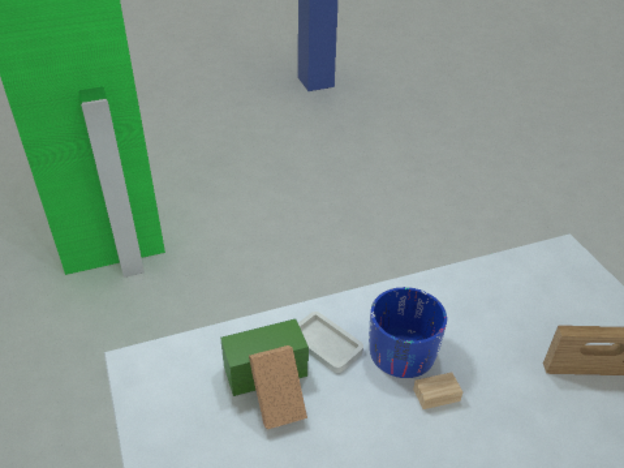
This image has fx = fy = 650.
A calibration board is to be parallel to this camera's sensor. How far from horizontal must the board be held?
approximately 50 deg
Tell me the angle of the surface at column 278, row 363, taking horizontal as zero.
approximately 49 deg
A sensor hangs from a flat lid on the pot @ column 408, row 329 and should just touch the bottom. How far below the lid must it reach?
approximately 84 mm
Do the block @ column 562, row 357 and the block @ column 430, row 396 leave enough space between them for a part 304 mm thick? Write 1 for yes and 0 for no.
0
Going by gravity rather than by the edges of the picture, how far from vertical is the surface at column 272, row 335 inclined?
approximately 90 deg
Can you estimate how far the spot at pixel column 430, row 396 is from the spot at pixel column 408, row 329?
approximately 147 mm
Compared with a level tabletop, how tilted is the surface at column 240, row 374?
approximately 90 deg
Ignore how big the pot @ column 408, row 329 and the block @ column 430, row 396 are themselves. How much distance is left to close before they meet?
approximately 17 mm
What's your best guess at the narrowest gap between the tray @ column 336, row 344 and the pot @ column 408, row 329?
approximately 9 mm
